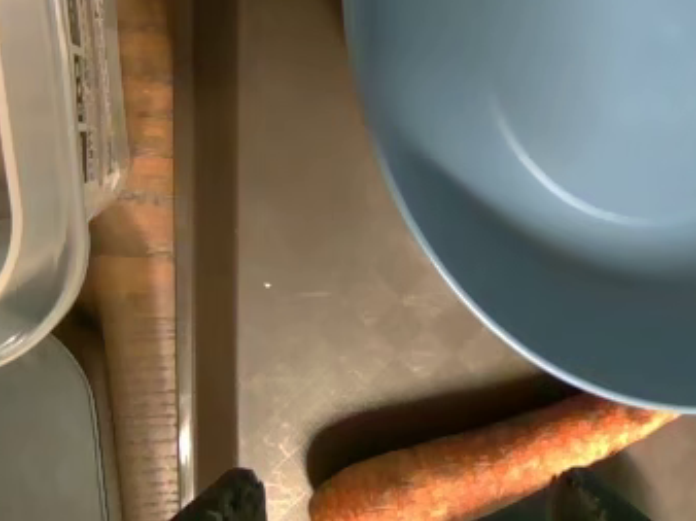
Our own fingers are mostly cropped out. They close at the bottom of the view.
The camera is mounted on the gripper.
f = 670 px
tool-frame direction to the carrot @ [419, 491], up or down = Down.
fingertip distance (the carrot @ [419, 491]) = 0.093 m.
